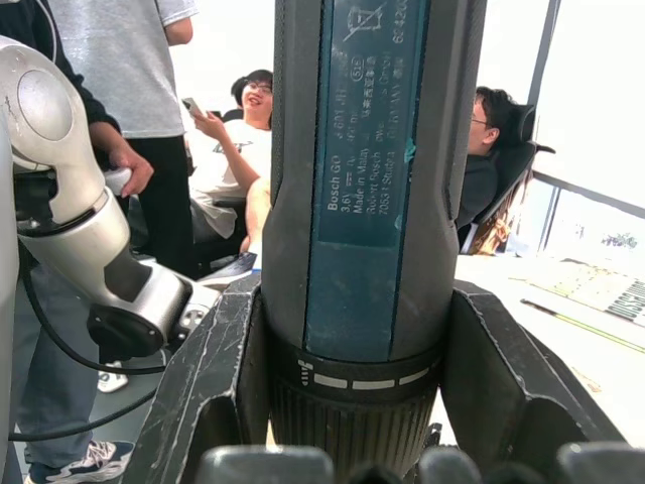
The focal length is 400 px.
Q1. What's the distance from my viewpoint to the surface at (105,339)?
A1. 30.9 cm

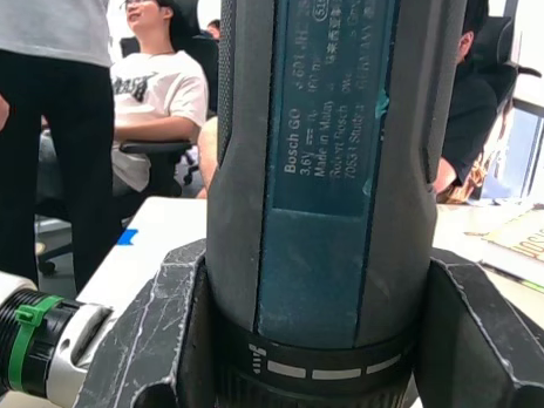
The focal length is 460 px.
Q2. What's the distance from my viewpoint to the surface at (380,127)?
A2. 6.0 cm

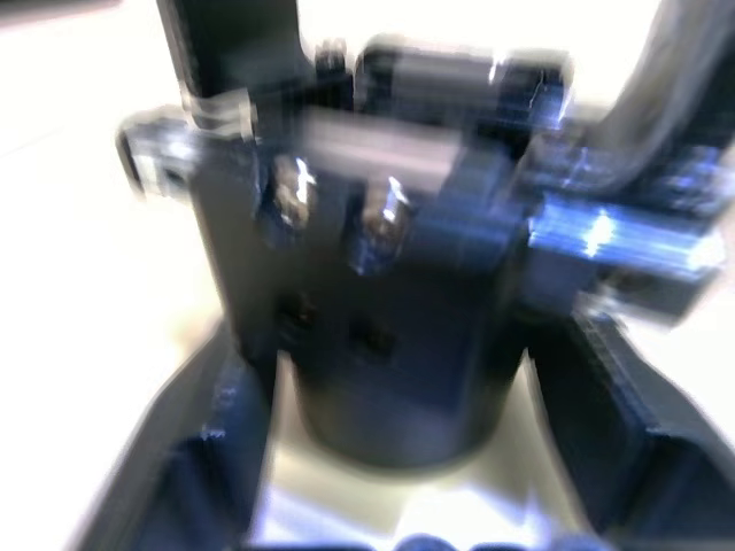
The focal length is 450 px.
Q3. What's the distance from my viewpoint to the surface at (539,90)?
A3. 6.2 cm

